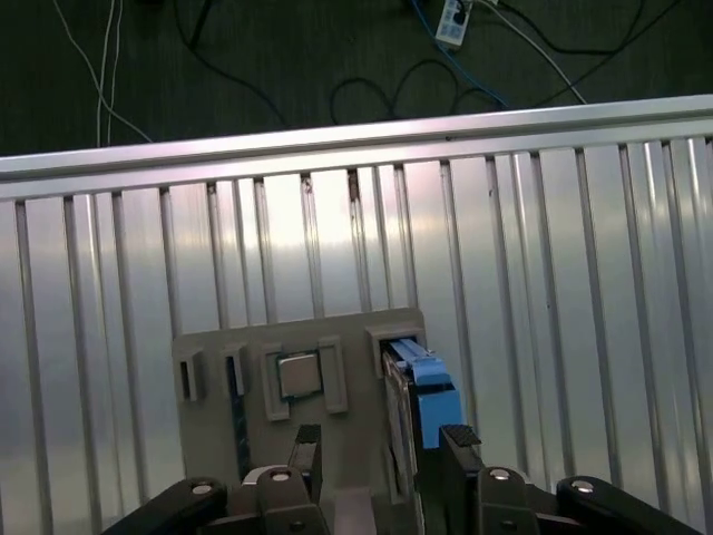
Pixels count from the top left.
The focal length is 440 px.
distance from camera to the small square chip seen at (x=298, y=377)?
35 centimetres
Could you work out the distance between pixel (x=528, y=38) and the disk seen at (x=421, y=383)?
136 centimetres
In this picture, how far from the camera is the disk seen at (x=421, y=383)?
21 centimetres
